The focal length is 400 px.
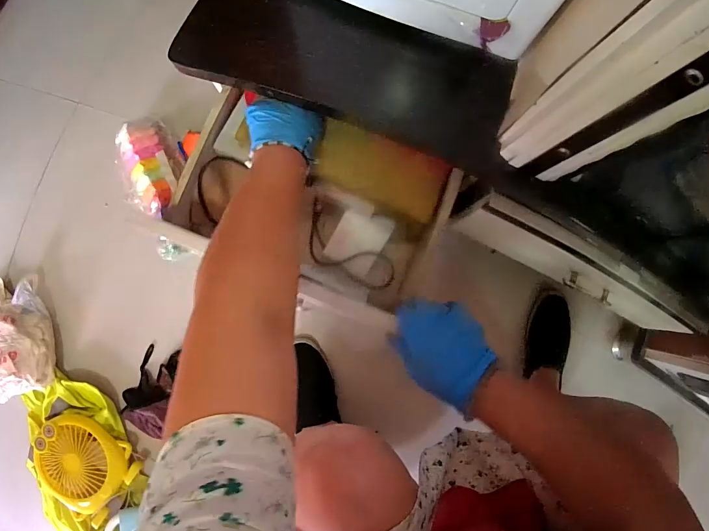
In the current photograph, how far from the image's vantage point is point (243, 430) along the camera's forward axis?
0.179 m

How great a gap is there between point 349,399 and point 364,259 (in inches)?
11.05

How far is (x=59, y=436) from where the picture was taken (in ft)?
1.812

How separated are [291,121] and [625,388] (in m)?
0.848

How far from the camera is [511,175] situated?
42.8 cm

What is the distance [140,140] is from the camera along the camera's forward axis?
2.073ft

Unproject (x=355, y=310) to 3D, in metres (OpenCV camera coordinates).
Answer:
(0.001, 0.061, 0.545)

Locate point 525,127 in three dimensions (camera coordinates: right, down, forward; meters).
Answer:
(0.158, -0.126, 0.325)

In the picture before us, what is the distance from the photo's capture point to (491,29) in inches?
12.89

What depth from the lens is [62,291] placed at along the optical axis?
656mm

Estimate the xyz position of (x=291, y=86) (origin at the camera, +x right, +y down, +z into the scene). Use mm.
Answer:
(-64, -196, 403)

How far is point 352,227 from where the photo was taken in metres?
0.519

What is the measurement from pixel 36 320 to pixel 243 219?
0.637m

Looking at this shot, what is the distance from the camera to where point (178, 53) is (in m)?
0.376

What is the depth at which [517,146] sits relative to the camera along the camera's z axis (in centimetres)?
36.1
